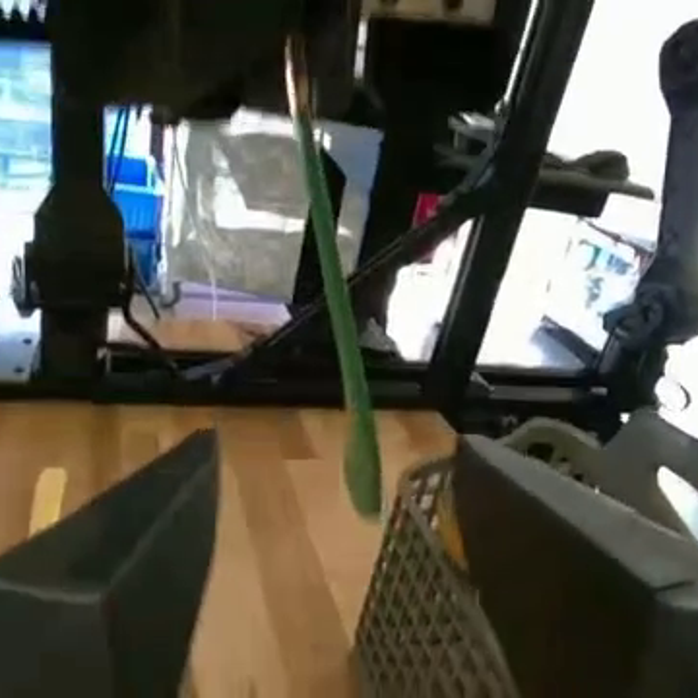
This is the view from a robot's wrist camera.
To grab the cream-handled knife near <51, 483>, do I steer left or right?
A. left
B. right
A
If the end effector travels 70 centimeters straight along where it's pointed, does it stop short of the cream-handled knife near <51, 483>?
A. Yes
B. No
B
